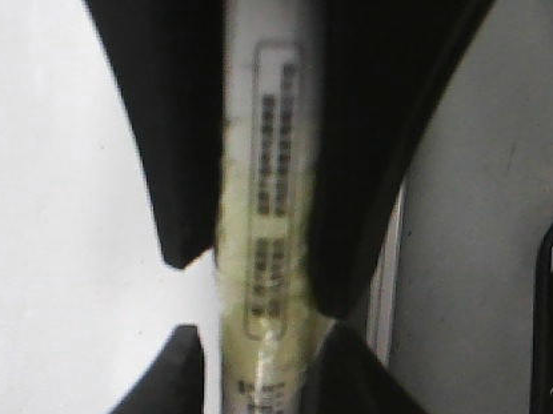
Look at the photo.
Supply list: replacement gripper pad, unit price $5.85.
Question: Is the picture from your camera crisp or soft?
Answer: It is soft and blurry, with little fine detail visible.

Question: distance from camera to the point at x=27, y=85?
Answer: 227 mm

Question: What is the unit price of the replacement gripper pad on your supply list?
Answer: The replacement gripper pad costs $5.85.

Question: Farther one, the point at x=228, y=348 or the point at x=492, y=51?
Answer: the point at x=492, y=51

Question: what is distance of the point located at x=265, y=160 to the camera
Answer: 91 mm

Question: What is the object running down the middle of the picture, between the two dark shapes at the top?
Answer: It is a pale, tube-like object with dark printed characters on it.

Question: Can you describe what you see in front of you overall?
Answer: Dark gripper fingers reach in from the top on either side of a pale, printed, tube-like object. Behind it is a white surface on the left and a grey one on the right, and more dark shapes flank the tube at the bottom.

